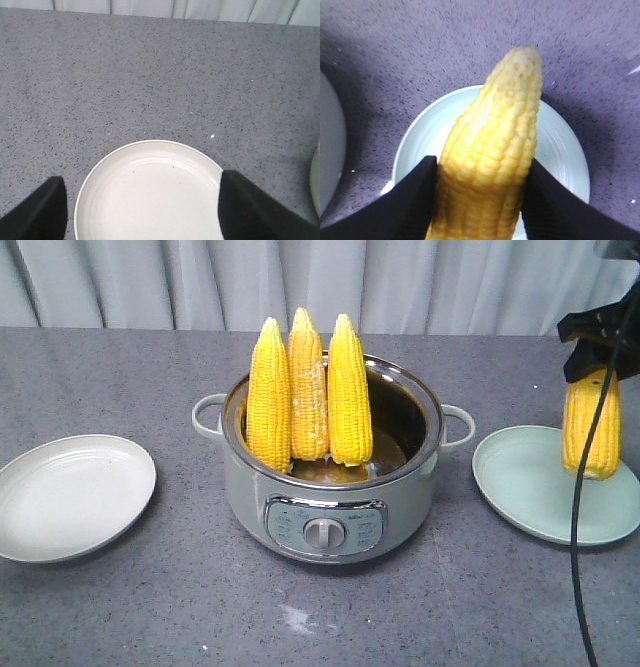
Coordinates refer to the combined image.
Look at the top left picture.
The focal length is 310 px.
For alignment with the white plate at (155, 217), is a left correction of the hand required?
no
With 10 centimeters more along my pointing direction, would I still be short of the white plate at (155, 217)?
yes
